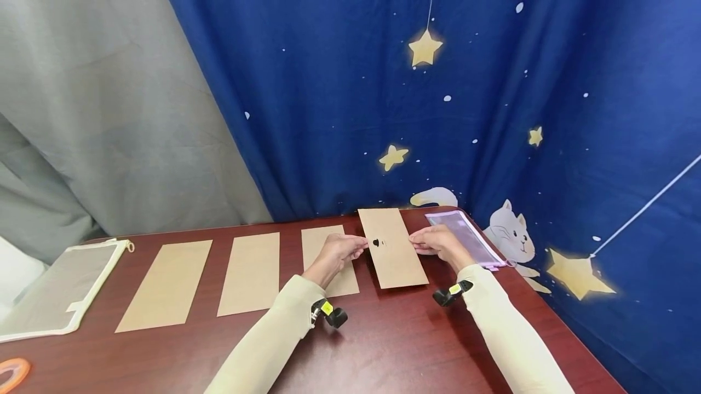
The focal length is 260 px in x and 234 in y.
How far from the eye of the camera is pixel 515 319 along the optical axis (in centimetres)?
38.8

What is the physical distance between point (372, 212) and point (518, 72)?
1.463ft

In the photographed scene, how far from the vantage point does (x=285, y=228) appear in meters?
0.674

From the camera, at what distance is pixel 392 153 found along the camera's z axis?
60.7cm

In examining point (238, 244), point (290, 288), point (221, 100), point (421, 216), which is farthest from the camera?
point (421, 216)

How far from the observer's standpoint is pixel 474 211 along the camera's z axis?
745 mm

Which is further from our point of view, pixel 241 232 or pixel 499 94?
pixel 241 232

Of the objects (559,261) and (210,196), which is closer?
(559,261)

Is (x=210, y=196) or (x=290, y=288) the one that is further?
(x=210, y=196)

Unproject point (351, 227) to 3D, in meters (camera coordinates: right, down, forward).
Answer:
(-0.015, 0.091, 0.693)

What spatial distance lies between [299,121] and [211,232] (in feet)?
1.305

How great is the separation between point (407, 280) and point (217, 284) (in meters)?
0.385

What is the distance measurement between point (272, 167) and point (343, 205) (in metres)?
0.222

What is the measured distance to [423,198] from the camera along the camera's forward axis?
2.497 ft

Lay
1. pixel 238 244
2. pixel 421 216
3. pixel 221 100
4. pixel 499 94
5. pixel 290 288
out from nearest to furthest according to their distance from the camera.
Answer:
pixel 290 288 → pixel 221 100 → pixel 499 94 → pixel 238 244 → pixel 421 216

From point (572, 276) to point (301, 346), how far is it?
0.499 m

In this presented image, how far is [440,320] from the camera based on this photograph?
49.9 cm

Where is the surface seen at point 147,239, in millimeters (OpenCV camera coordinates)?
(-496, 114, 612)

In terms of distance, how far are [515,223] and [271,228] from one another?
58.7 centimetres

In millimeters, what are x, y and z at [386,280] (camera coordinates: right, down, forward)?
(58, 184, 510)

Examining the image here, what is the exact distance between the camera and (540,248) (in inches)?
20.40

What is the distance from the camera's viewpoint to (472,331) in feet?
1.452

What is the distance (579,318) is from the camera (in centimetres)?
47.1
